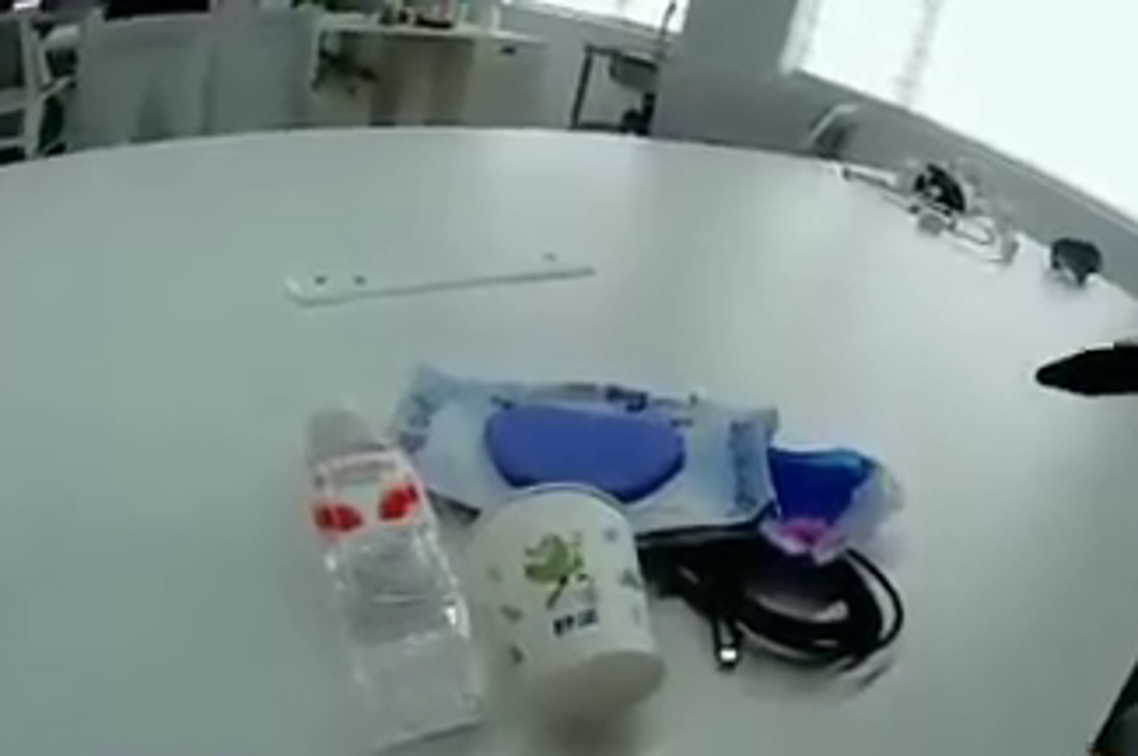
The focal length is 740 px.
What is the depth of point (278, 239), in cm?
59.7
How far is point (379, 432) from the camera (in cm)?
41.2
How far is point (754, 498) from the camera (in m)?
0.364
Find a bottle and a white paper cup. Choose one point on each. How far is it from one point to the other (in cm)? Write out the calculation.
Bottle: pixel (407, 628), depth: about 25.3 cm
White paper cup: pixel (554, 575), depth: about 27.6 cm
Difference in the image plane: about 5.5 cm
Depth difference = 27.6 - 25.3 = 2.3 cm
Total distance = sqrt(difference in the image plane^2 + depth difference^2) = sqrt(5.5^2 + 2.3^2) = 6.0 cm
